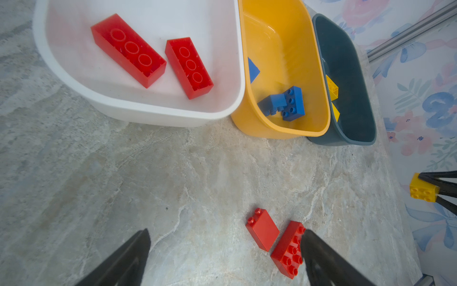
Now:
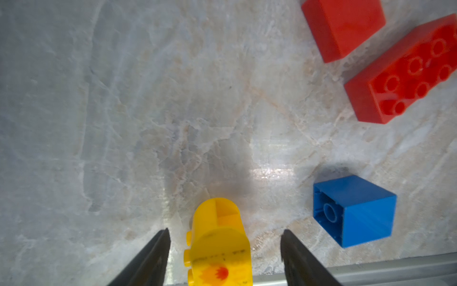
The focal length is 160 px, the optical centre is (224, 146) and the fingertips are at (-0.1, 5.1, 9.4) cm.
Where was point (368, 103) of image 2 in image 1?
[283, 268]
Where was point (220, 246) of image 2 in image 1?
out of view
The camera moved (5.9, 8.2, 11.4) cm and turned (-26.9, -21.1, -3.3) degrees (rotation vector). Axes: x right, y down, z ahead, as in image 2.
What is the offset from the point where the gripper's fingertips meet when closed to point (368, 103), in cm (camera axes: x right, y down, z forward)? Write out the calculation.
In image 1: (283, 268)
Lens distortion: small, but non-square pixels can throw off triangulation
Estimated depth ≈ 10.7 cm
Right of the camera ≈ 9.7 cm
Down from the camera ≈ -2.7 cm
Offset = (right, down, depth) - fingertips = (9.7, -2.7, 10.7) - (-0.1, 5.1, 9.4) = (9.8, -7.8, 1.3) cm
Is that point where the fingertips would close? no
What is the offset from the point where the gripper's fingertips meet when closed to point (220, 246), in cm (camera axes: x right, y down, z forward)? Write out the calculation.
In image 1: out of view, so can't triangulate
Estimated depth ≈ 9.8 cm
Right of the camera ≈ -0.3 cm
Down from the camera ≈ 5.7 cm
Offset = (right, down, depth) - fingertips = (-0.3, 5.7, 9.8) - (-0.1, 5.1, 9.4) = (-0.2, 0.6, 0.4) cm
Is that point where the fingertips would close? yes
